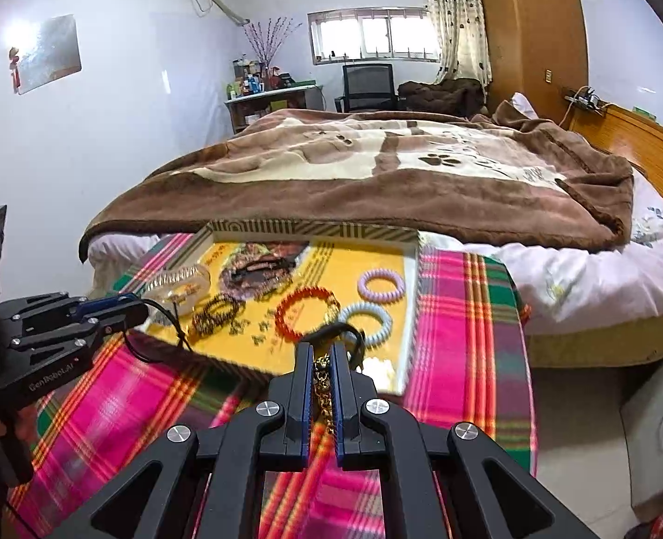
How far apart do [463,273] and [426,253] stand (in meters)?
0.06

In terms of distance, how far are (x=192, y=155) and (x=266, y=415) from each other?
1.01 meters

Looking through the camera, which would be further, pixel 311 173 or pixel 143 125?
pixel 143 125

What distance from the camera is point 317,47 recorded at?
202.1cm

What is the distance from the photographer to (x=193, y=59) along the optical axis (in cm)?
154.5

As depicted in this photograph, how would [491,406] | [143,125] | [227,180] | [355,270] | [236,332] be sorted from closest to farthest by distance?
1. [491,406]
2. [236,332]
3. [355,270]
4. [227,180]
5. [143,125]

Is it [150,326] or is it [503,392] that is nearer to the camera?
[503,392]

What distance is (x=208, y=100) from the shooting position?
6.010 ft

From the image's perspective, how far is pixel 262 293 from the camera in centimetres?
33.4

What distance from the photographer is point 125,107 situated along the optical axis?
1.13m

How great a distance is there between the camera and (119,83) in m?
1.03

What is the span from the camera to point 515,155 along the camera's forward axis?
3.102ft

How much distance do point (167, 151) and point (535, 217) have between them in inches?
77.16

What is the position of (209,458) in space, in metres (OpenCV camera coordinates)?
(-0.032, 0.050, 0.059)

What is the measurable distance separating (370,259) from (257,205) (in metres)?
0.37

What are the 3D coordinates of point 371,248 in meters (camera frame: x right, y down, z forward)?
(0.055, -0.029, 0.387)

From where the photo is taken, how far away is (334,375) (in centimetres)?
9.7

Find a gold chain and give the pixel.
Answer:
[324,398]
